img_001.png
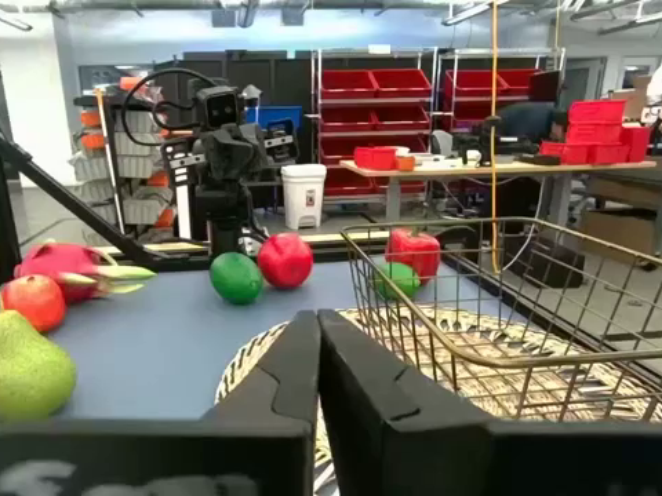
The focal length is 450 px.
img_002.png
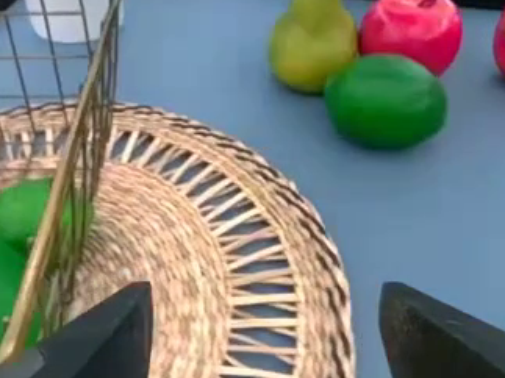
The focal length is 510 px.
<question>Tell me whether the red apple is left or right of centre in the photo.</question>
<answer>right</answer>
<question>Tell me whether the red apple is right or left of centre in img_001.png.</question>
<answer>left</answer>
